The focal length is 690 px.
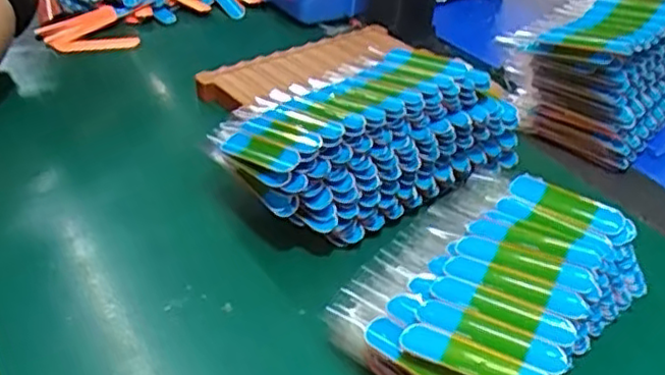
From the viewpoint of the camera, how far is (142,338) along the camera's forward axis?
0.32 metres

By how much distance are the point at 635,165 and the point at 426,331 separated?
0.826 feet

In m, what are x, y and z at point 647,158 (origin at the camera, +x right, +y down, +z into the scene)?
(0.216, -0.020, 0.462)

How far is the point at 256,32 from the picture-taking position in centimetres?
62.5

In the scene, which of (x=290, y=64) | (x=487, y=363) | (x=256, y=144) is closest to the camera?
(x=487, y=363)

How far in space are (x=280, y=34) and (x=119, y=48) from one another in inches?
5.85

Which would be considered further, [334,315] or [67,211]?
[67,211]

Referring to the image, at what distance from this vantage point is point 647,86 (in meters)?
0.46

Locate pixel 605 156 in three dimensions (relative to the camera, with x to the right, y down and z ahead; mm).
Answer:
(182, -21, 450)

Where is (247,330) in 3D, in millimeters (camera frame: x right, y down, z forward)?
(-40, 67, 326)

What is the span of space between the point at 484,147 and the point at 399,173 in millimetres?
74

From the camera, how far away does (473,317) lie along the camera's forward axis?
0.29 m

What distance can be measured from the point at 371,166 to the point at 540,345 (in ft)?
0.45

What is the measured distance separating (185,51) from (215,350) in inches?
13.46

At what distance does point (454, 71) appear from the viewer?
1.392 ft

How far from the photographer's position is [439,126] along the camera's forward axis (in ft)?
1.29

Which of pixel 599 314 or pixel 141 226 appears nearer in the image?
pixel 599 314

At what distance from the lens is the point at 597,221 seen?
0.35m

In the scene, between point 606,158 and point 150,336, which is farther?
point 606,158

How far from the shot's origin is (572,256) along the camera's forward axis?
1.021ft

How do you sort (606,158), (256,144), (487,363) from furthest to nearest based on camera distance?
(606,158) → (256,144) → (487,363)

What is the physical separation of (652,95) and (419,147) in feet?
0.65

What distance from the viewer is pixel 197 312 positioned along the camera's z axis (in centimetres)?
33.4
